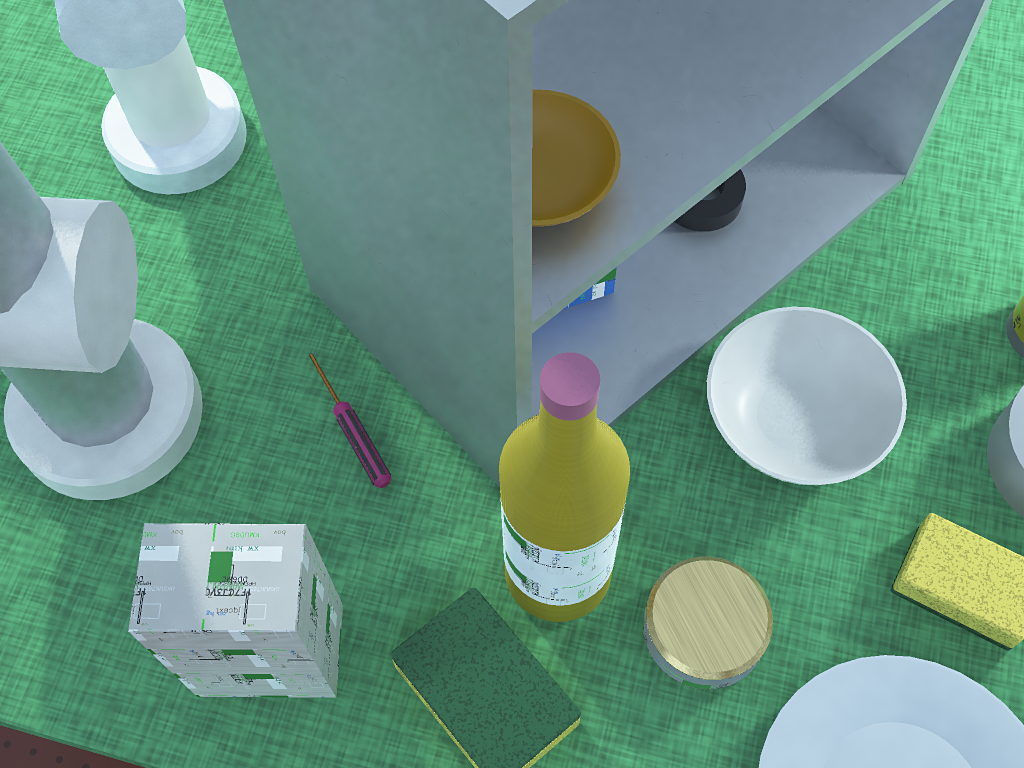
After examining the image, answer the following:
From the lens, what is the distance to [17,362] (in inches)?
30.02

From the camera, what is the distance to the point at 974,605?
848 millimetres

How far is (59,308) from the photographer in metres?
0.725

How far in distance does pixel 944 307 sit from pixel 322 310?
0.489 metres

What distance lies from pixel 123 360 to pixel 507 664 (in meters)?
0.332

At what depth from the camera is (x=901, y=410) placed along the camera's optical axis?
0.898 metres

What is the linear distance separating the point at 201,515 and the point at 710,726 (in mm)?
391

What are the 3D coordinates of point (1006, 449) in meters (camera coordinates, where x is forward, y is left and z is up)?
(0.891, -0.351, -0.046)

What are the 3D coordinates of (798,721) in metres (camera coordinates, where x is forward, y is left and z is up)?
(0.830, -0.189, -0.223)

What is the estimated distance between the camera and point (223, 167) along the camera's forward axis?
1.040 m

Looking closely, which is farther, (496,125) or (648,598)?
(648,598)

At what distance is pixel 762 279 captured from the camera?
3.232 ft

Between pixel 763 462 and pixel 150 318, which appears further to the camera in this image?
pixel 150 318

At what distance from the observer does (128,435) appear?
2.976ft

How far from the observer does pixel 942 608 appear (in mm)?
861

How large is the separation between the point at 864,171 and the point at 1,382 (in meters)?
0.706

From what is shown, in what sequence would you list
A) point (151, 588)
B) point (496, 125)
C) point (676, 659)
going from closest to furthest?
1. point (496, 125)
2. point (151, 588)
3. point (676, 659)
